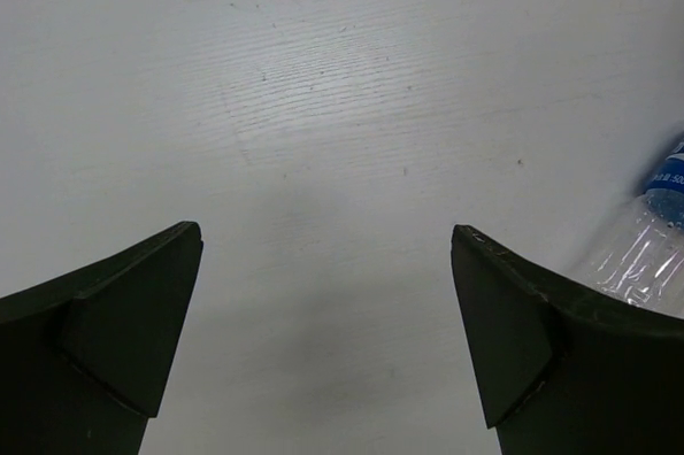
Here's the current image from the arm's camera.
Moving straight along its axis, the tool tip reaches the level of the bottle after 9.7 cm.
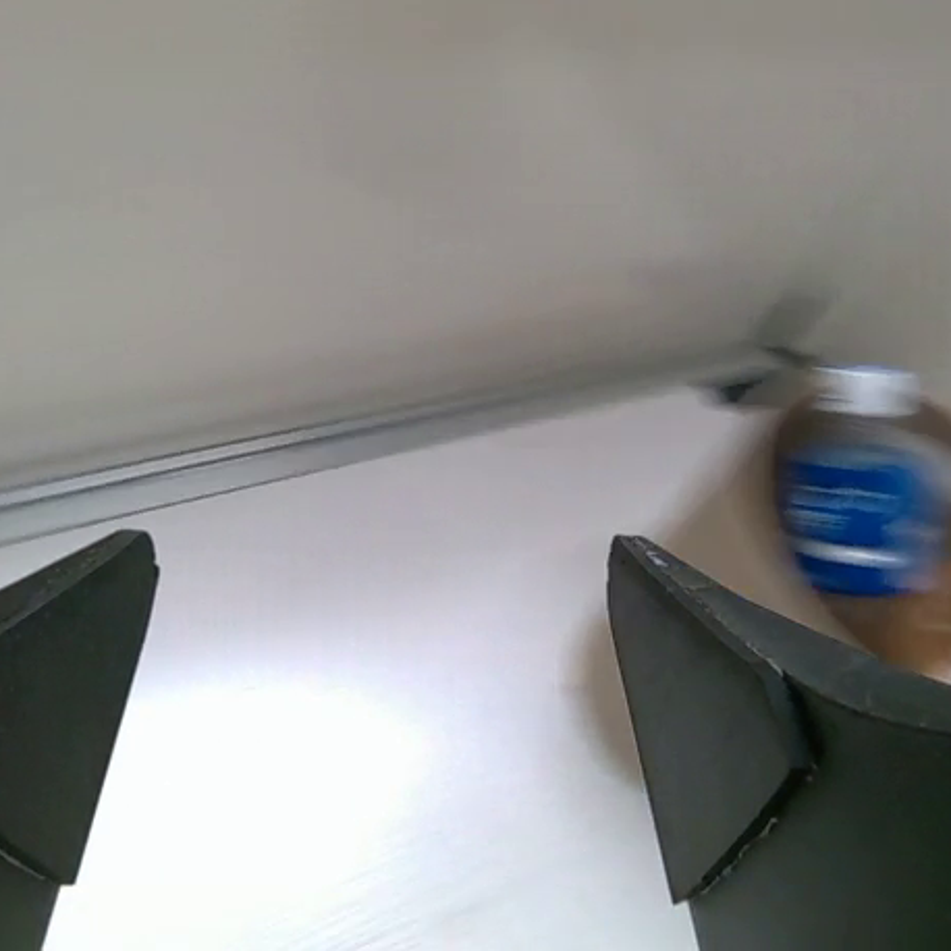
Moving straight along its axis, the tool tip reaches the level of the bottle at (x=862, y=503) after 16.1 cm.
